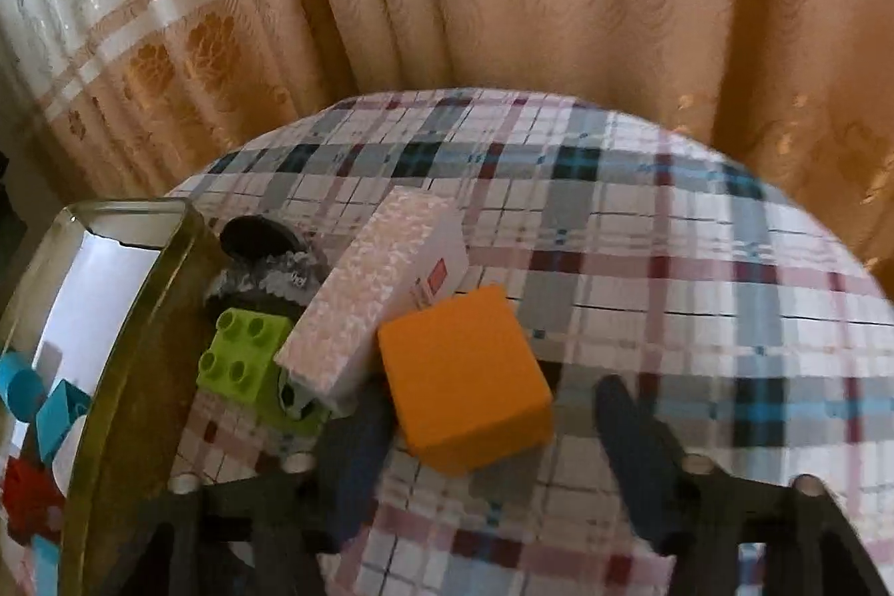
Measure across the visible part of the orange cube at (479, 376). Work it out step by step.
Physical size: about 3.7 cm
Edge pixels: (395, 407), (534, 357)
Apparent size = sqrt((534 - 395)^2 + (407 - 357)^2) = 148 px
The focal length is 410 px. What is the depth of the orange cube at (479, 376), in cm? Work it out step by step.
Distance from the camera = focal length * physical size / apparent size = 410 * 3.7 / 148 = 10.2 cm
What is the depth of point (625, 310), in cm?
14.4
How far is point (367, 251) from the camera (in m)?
0.126
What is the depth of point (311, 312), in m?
0.115
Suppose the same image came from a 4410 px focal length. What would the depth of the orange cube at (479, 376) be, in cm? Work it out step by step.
Distance from the camera = focal length * physical size / apparent size = 4410 * 3.7 / 148 = 110.2 cm
